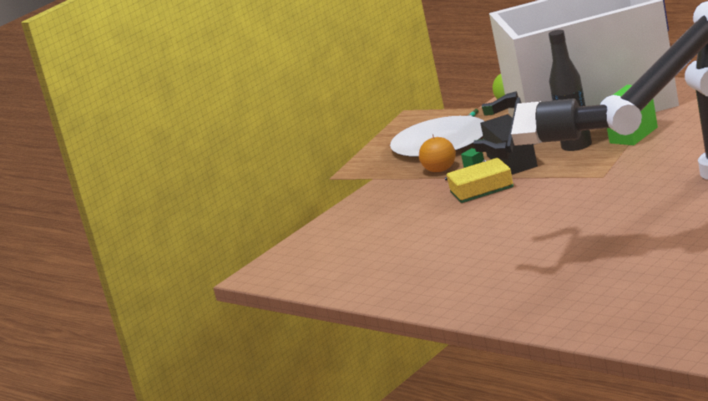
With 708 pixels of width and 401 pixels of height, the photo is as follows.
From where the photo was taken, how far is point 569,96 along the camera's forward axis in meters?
3.21

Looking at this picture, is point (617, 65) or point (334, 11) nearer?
point (617, 65)

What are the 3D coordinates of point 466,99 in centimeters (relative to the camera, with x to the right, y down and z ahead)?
(37.0, -33.1, 560.0)

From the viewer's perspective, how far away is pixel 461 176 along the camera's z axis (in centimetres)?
315.9

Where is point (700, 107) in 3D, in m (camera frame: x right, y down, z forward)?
(0.603, -0.162, 2.957)

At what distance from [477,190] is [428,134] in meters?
0.38

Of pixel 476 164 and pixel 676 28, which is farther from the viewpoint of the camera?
pixel 676 28

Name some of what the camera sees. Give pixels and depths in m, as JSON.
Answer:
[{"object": "cube", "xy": [472, 158], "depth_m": 3.265}, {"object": "sponge", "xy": [479, 180], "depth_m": 3.136}]

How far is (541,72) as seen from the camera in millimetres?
3280

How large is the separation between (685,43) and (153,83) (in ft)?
3.39

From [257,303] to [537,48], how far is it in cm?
75.7

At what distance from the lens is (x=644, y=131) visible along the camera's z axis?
3.24 m

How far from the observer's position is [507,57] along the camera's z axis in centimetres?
336.2

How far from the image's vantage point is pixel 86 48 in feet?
10.31

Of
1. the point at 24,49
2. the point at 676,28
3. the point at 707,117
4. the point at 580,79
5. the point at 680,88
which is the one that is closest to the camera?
the point at 707,117

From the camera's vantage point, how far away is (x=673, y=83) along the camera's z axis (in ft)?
10.93

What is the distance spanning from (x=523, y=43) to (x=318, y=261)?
60.1 cm

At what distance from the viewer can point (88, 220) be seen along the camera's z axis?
318.7 cm
